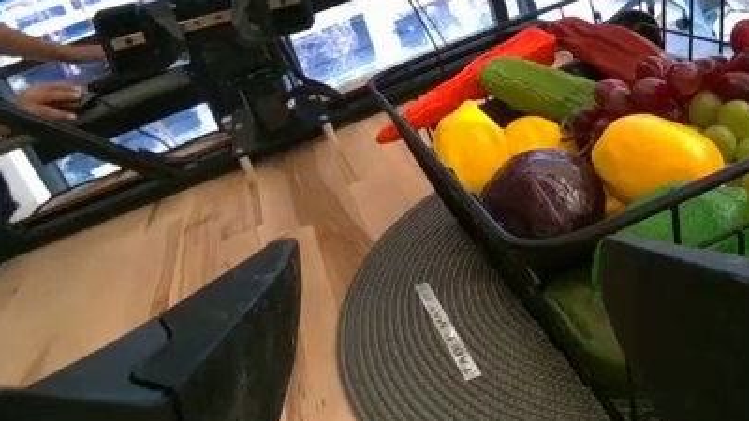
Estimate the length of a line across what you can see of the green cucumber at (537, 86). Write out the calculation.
True size ≈ 3.3 cm
Opposite edges: (530, 112), (543, 65)
Size in the image = sqrt((543 - 530)^2 + (112 - 65)^2) = 49 px
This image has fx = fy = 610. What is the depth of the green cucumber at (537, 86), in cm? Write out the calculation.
Depth = focal length * true size / size in the image = 610 * 3.3 / 49 = 41.1 cm
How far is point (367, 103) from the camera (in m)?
0.776
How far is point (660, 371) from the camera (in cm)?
8.7
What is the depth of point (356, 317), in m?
0.407
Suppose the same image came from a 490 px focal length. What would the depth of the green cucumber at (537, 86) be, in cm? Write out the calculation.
Depth = focal length * true size / size in the image = 490 * 3.3 / 49 = 33.0 cm
